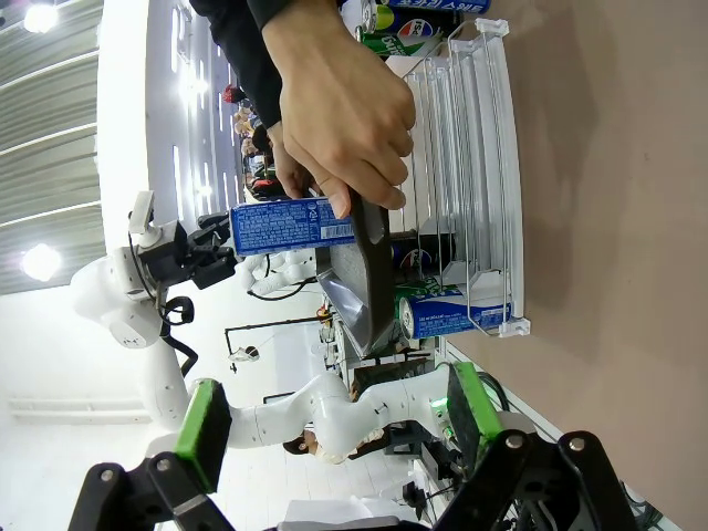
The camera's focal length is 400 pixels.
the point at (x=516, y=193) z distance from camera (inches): 17.2
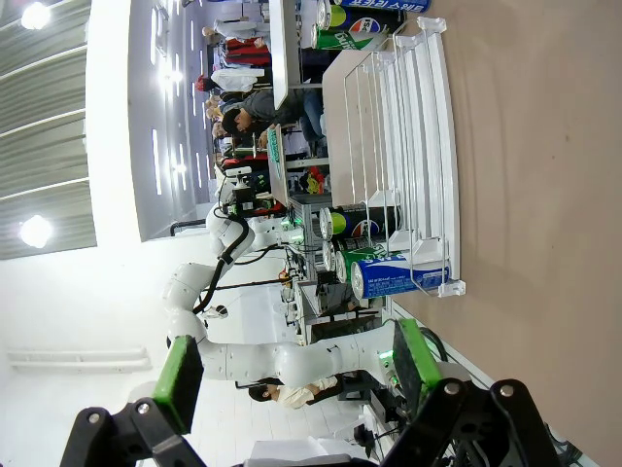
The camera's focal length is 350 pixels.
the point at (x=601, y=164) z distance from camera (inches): 8.5
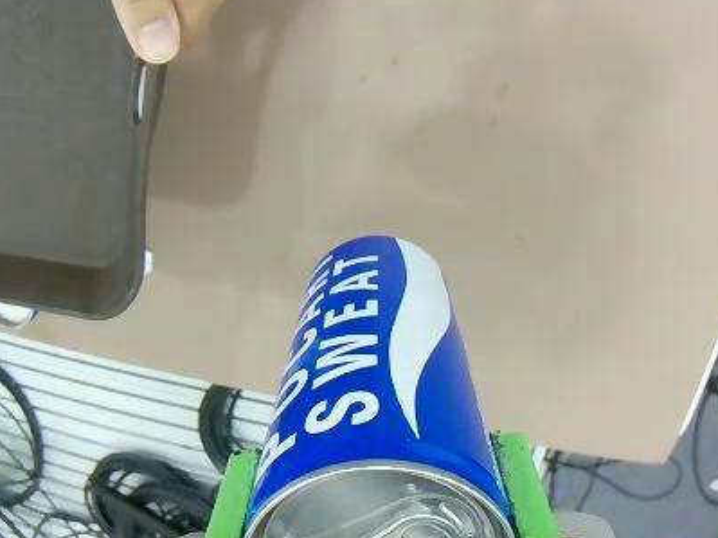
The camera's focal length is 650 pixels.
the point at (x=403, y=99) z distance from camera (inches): 18.1
